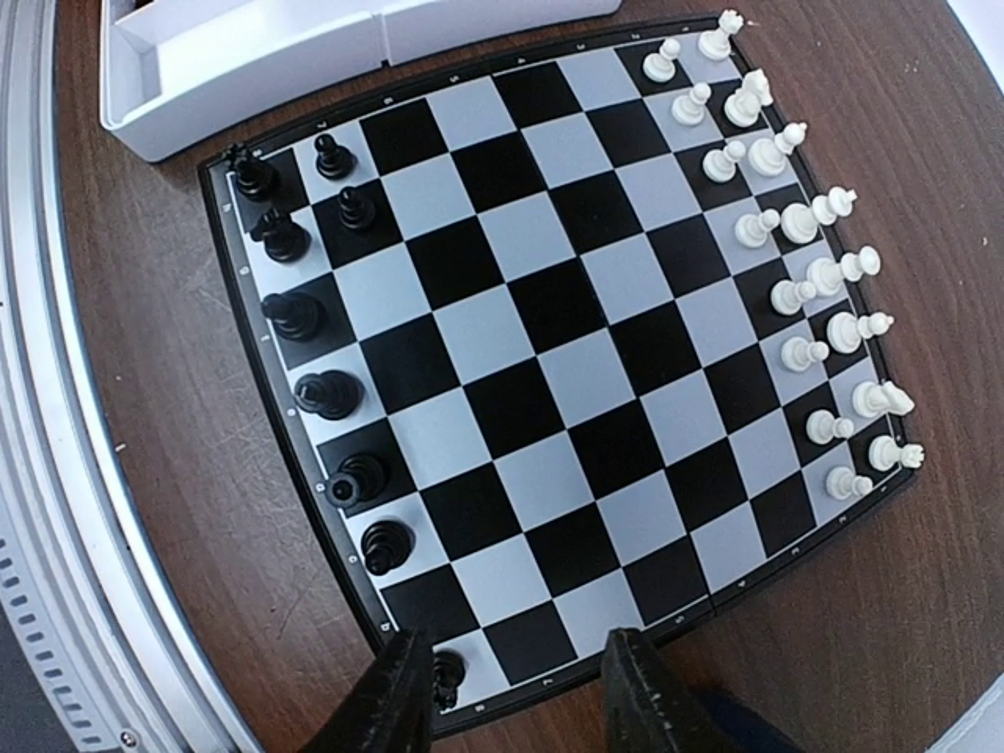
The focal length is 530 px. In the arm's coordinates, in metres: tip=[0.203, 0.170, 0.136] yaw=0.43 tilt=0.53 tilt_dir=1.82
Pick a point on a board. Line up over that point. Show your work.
Board: pixel (535, 316)
Going straight down, the gripper lands at: (487, 541)
Error right in the picture ≈ 0.020 m
Error up in the picture ≈ 0.090 m
Picture right, in the arm's axes = (cos(yaw), sin(yaw)) = (cos(0.43), sin(0.43)) = (0.909, 0.417)
Picture up, in the arm's axes = (-sin(yaw), cos(yaw)) = (-0.417, 0.909)
Move = error right × picture right + error up × picture up = 0.020 × (0.909, 0.417) + 0.090 × (-0.417, 0.909) = (-0.019, 0.090) m
Goal = tip + move = (0.203, 0.170) + (-0.019, 0.090) = (0.184, 0.260) m
Length of the move = √((-0.019)² + 0.090²) = 0.092 m
Lined up already (within 0.02 m)? 0.092 ≥ 0.02, so no
